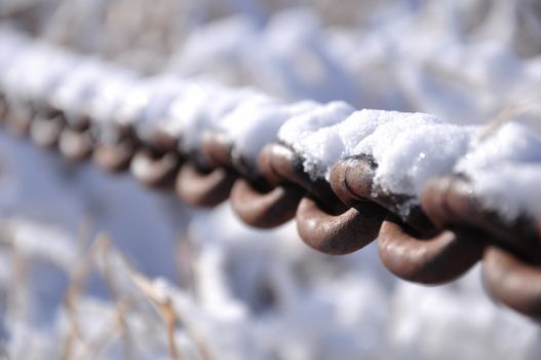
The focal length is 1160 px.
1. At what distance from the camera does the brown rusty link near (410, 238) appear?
12.7 in
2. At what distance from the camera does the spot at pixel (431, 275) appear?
12.2 in
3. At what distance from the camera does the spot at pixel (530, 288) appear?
11.2 in
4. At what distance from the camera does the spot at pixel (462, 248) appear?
12.0 in
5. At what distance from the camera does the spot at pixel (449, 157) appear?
12.4 in
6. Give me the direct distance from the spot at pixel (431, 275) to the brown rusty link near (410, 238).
0.6 in
